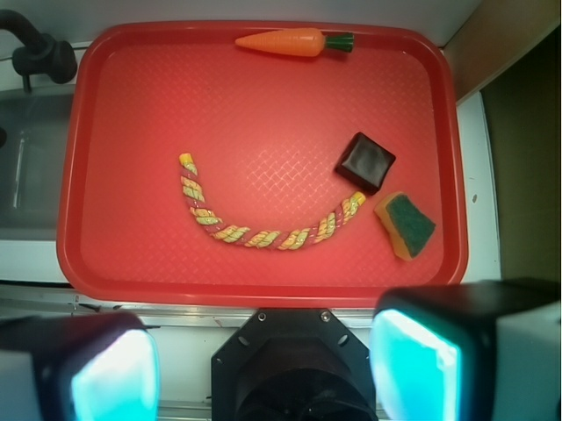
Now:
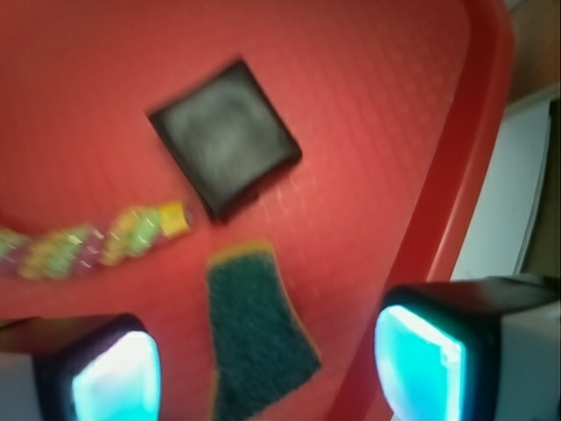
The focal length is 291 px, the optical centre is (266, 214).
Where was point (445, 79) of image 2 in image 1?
[427, 102]
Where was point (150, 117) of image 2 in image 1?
[341, 165]
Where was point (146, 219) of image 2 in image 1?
[351, 201]
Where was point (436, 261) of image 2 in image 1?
[457, 175]
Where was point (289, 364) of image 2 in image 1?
[426, 225]
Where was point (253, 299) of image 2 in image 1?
[405, 209]
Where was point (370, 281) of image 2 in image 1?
[435, 194]
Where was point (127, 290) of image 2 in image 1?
[348, 235]
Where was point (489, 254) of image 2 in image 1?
[477, 165]
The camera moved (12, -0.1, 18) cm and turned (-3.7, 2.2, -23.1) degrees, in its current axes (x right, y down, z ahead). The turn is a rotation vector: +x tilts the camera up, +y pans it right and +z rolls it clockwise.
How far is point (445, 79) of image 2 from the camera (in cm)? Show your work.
Same point in image 1: (427, 102)
Lens distortion: too large to triangulate
Estimated depth ≈ 13.7 cm
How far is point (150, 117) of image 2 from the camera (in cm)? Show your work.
Same point in image 1: (341, 165)
Lens distortion: small
Without the rotation = (341, 165) rotated by (3.7, -2.2, 23.1) degrees = (347, 178)
Parallax in x = 347 - 150 = 197 px
Pixels from centre = 347 - 266 = 81 px
Depth = (focal length * move right - pixels from centre * move ahead) / parallax = (291 * 12 - 81 * 18) / 197 = (3492 - 1458) / 197 = 2034 / 197 = 10.3 cm
